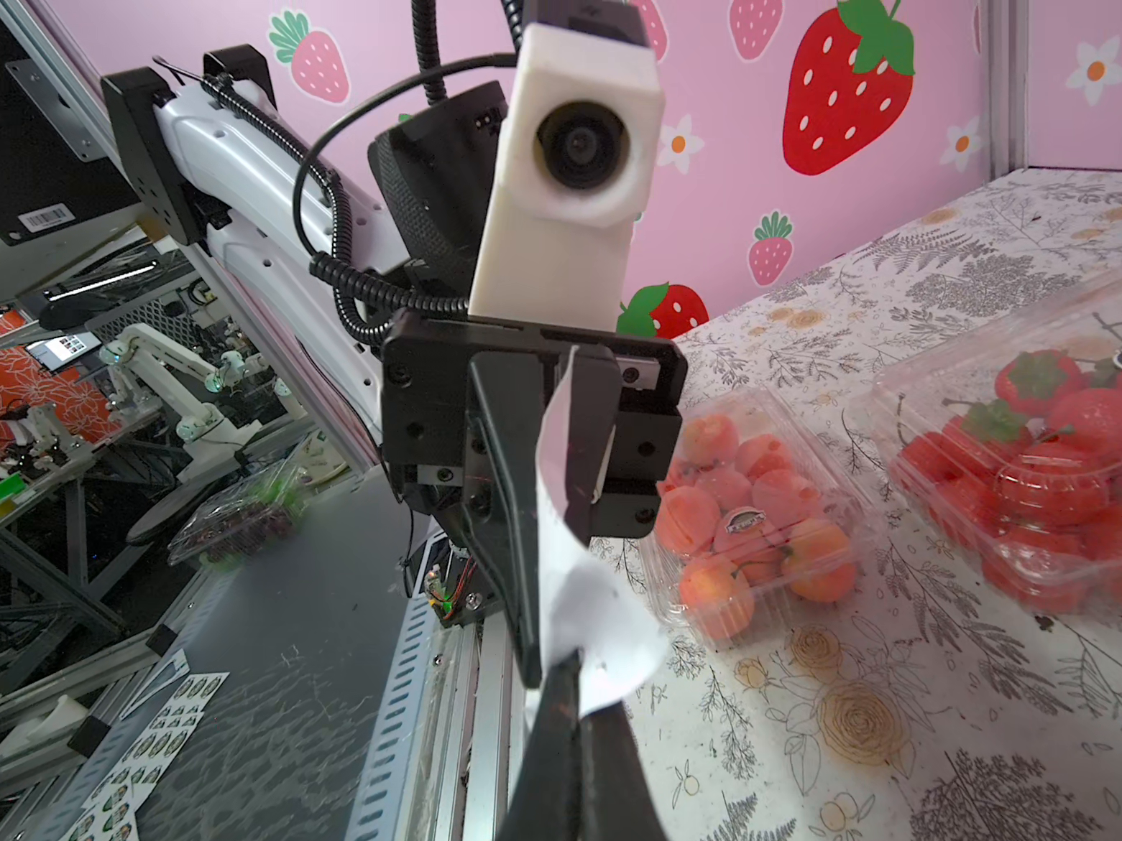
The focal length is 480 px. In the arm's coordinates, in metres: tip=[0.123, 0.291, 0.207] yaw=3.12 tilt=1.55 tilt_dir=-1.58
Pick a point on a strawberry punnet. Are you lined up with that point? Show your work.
Strawberry punnet: pixel (1106, 449)
Where the gripper would land if it went straight down: below the image
Offset right in the image ≈ 0.227 m
Offset up in the image ≈ 0.145 m
Image right, in the arm's axes = (cos(yaw), sin(yaw)) = (cos(3.12), sin(3.12)) = (-1.000, 0.022)
Image up, in the arm's axes = (-sin(yaw), cos(yaw)) = (-0.022, -1.000)
Move = offset right × image right + offset up × image up = 0.227 × (-1.000, 0.022) + 0.145 × (-0.022, -1.000) = (-0.230, -0.140) m
New position = tip + move = (0.123, 0.291) + (-0.230, -0.140) = (-0.107, 0.151) m
Length of the move = √((-0.230)² + (-0.140)²) = 0.269 m
Lined up (within 0.02 m)? 0.269 ≥ 0.02, so no
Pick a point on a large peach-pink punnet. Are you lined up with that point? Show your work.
Large peach-pink punnet: pixel (753, 513)
Where the gripper would land if it went straight down: below the image
Offset right in the image ≈ 0.063 m
Offset up in the image ≈ 0.184 m
Image right, in the arm's axes = (cos(yaw), sin(yaw)) = (cos(3.12), sin(3.12)) = (-1.000, 0.022)
Image up, in the arm's axes = (-sin(yaw), cos(yaw)) = (-0.022, -1.000)
Move = offset right × image right + offset up × image up = 0.063 × (-1.000, 0.022) + 0.184 × (-0.022, -1.000) = (-0.067, -0.183) m
New position = tip + move = (0.123, 0.291) + (-0.067, -0.183) = (0.056, 0.108) m
Length of the move = √((-0.067)² + (-0.183)²) = 0.195 m
Lined up (within 0.02 m)? 0.195 ≥ 0.02, so no
